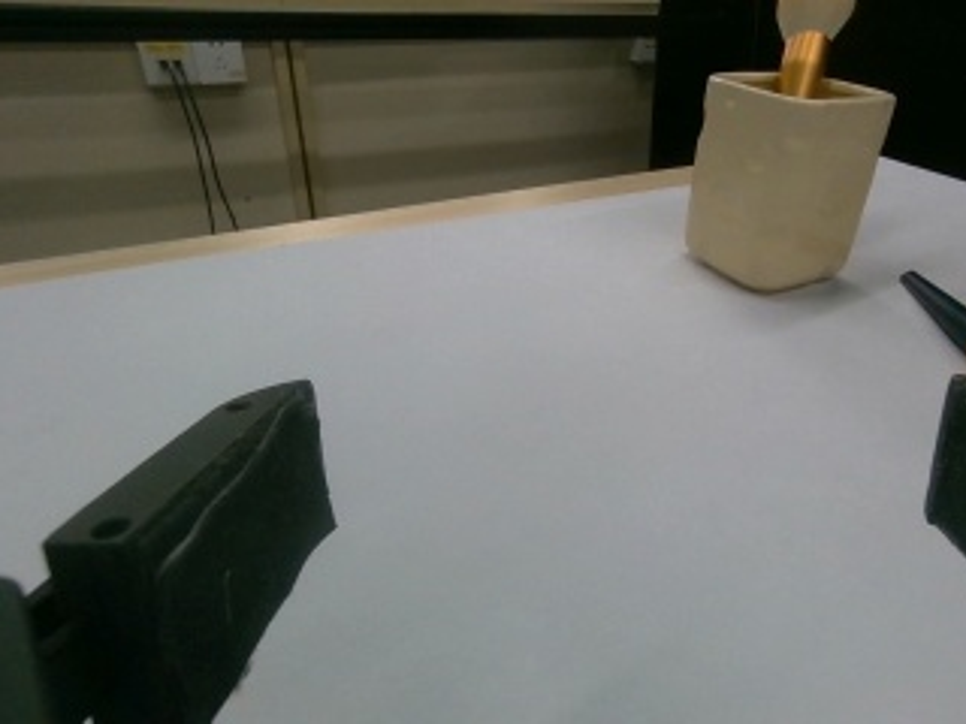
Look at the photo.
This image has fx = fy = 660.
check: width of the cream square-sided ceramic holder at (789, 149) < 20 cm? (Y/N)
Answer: Y
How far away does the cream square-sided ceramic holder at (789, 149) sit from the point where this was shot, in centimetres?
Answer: Approximately 33.4 cm
